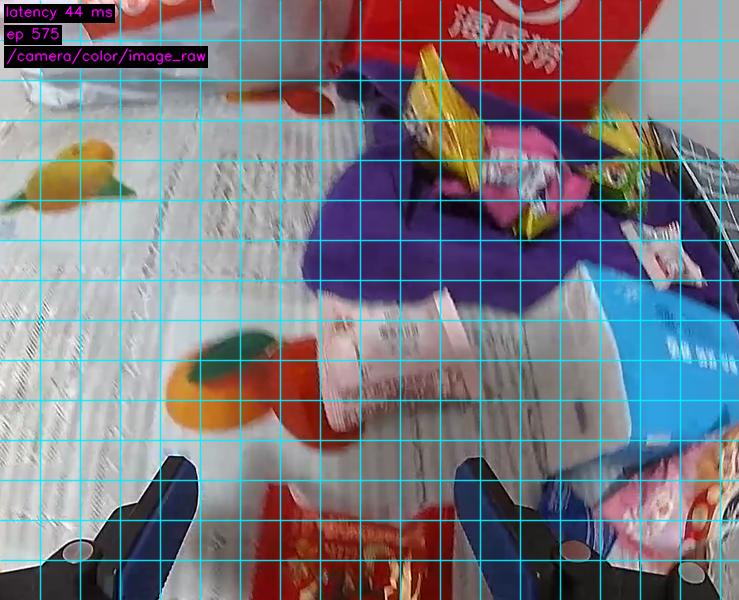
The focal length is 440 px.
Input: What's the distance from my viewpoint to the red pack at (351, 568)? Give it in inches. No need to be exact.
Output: The camera is separated from the red pack at (351, 568) by 5 in.
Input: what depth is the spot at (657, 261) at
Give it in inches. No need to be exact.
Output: The estimated depth of the spot at (657, 261) from the camera is 12 in.
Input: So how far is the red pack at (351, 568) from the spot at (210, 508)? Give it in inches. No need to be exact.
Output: The actual distance between the red pack at (351, 568) and the spot at (210, 508) is close to 2 in.
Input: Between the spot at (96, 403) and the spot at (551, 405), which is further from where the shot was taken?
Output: Seen from the camera, of the spot at (551, 405) and the spot at (96, 403) the further one is the spot at (551, 405).
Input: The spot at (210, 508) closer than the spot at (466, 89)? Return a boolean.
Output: True
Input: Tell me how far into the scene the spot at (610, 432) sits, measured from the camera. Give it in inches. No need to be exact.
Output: Relative to the camera, the spot at (610, 432) sits at a depth of 6 in.
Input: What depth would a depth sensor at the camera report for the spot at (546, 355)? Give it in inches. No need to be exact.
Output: Relative to the camera, the spot at (546, 355) sits at a depth of 8 in.
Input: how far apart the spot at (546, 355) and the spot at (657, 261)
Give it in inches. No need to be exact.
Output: The segment joining the spot at (546, 355) and the spot at (657, 261) has a length of 7 in.
